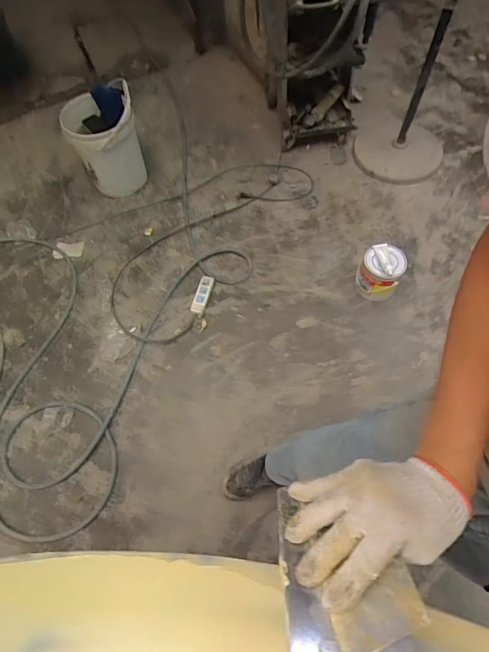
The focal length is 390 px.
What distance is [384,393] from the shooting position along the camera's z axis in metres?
1.34

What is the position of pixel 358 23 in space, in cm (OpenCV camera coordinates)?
(42.2, -112.3, 143.8)

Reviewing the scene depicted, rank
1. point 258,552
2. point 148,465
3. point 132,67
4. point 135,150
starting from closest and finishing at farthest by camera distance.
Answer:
point 258,552
point 148,465
point 135,150
point 132,67

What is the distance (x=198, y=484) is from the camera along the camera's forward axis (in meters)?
1.25

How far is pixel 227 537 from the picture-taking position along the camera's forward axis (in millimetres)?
1190

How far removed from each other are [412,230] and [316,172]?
1.607 feet

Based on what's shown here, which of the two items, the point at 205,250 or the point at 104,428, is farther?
the point at 205,250

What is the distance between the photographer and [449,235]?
162.6 cm

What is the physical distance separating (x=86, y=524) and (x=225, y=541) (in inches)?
17.17

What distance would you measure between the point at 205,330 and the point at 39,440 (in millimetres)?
674

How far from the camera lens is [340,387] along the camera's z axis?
1365mm

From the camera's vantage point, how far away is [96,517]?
1211 mm

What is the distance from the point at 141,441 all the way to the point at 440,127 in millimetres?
1981

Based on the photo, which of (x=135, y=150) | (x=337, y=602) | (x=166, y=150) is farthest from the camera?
(x=166, y=150)

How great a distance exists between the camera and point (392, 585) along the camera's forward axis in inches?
12.87

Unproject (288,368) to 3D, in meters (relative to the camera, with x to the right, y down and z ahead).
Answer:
(0.157, 0.155, 1.395)

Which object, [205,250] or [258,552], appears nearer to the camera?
[258,552]

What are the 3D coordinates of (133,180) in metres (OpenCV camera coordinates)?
(-0.469, -0.617, 1.637)

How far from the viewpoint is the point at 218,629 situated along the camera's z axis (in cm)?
32.1

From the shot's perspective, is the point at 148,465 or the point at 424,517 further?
the point at 148,465

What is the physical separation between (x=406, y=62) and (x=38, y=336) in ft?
7.50

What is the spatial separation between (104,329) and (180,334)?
0.30 meters

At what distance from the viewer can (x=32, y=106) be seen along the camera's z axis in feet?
6.54
